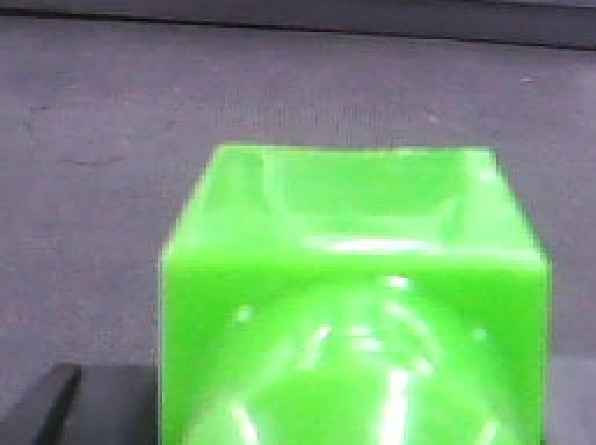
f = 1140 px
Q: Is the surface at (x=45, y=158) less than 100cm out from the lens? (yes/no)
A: yes
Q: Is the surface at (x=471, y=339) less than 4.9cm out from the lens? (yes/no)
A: no
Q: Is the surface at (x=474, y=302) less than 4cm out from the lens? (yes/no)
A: no
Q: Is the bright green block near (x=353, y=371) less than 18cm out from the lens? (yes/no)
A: yes
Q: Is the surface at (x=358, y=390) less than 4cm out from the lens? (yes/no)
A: no
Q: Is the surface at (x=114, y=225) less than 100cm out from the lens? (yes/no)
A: yes
